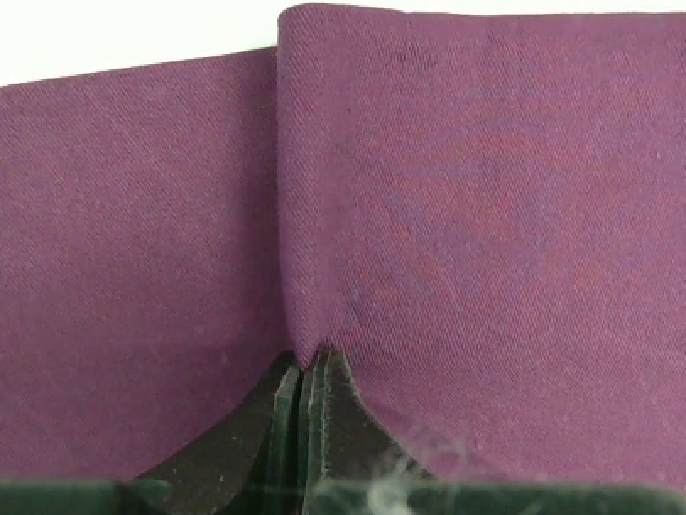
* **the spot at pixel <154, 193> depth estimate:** 0.134 m
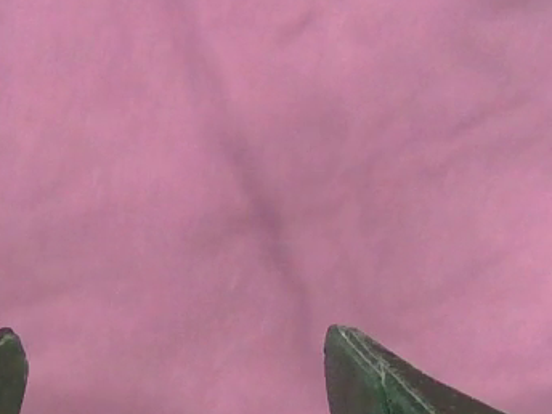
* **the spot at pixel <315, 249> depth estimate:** 0.276 m
